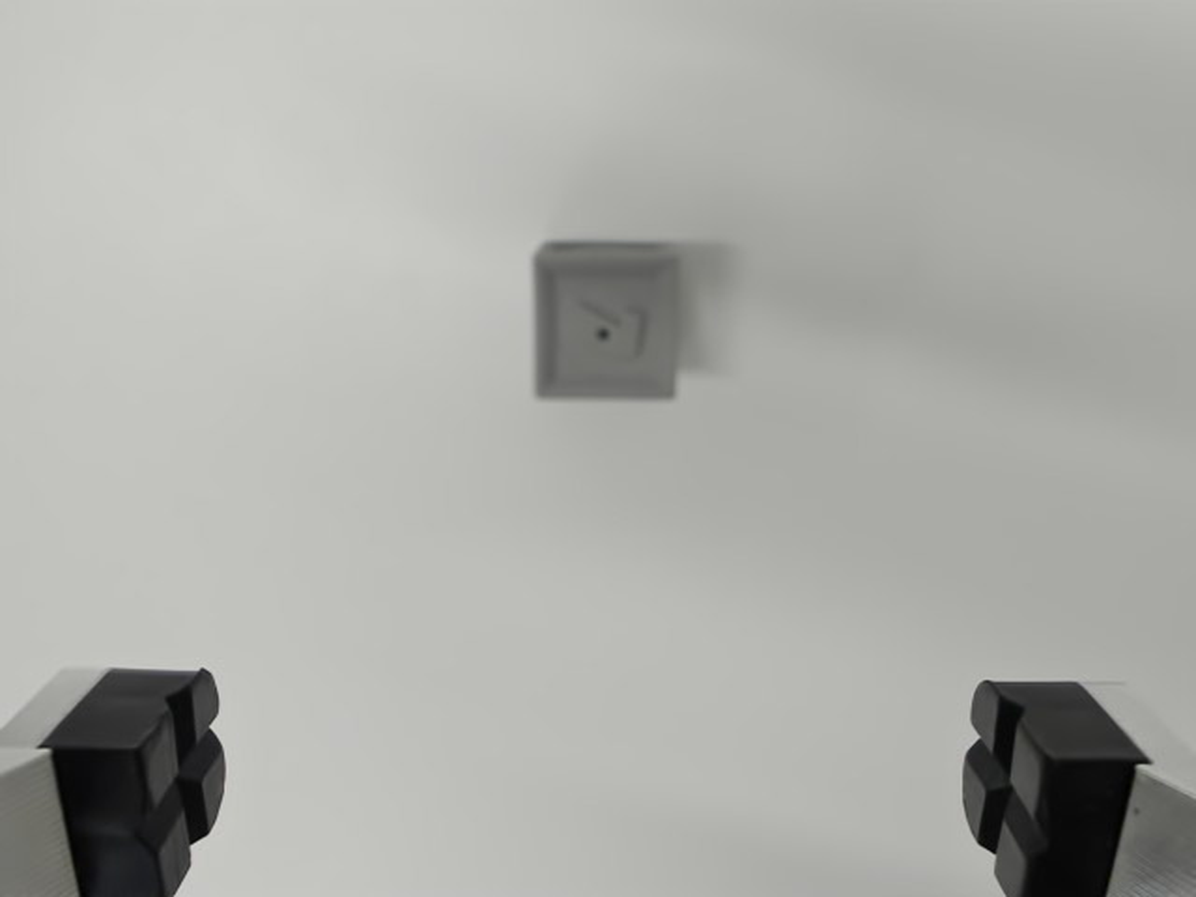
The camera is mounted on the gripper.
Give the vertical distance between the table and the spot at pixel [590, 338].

0.052 m

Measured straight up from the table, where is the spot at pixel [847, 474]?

0.000 m

